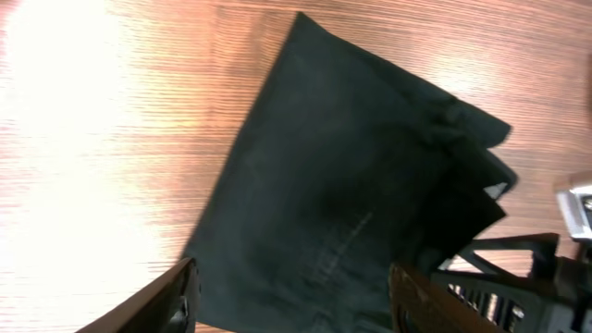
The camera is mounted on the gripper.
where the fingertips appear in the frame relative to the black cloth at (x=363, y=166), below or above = below
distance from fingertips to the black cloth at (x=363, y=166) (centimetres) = 21.2
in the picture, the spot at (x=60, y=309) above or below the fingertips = below
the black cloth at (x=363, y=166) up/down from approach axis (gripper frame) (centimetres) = 5.7 down
